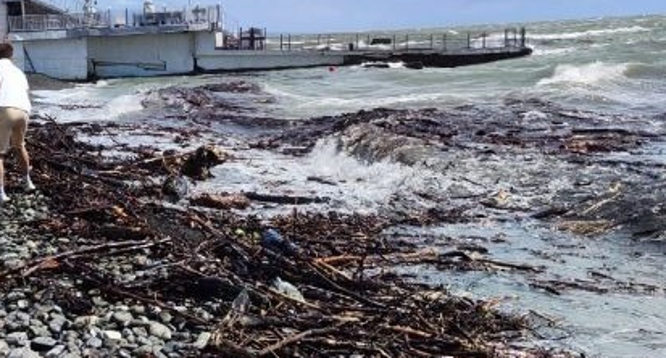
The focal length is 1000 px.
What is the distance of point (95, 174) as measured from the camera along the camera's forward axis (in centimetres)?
1495

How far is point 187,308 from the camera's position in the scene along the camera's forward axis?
7301 mm

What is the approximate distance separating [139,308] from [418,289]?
267 centimetres

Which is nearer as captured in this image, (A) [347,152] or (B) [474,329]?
(B) [474,329]

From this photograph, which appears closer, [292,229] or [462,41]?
[292,229]

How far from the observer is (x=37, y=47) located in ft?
164

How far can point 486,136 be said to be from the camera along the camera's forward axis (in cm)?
2257

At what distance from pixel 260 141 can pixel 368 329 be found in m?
17.3

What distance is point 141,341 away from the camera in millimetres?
6535

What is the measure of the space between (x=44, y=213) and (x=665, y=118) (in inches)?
801

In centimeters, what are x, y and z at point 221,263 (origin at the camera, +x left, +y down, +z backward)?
(95, 72, -849)

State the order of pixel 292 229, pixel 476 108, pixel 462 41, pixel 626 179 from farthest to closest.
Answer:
pixel 462 41, pixel 476 108, pixel 626 179, pixel 292 229

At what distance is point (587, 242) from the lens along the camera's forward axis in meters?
12.0

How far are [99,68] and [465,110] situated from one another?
2760cm

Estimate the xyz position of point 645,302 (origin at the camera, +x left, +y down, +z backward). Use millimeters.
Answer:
(-2827, 1119, -9280)

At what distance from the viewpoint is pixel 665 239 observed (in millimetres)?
12136

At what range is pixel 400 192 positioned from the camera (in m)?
15.7

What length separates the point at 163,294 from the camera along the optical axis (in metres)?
7.58

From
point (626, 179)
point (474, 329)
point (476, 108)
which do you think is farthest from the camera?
point (476, 108)

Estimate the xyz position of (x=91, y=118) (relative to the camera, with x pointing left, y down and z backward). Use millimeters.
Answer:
(7151, -1790, -29227)

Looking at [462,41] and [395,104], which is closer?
[395,104]

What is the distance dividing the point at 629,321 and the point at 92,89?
129 feet

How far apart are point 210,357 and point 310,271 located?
7.23ft
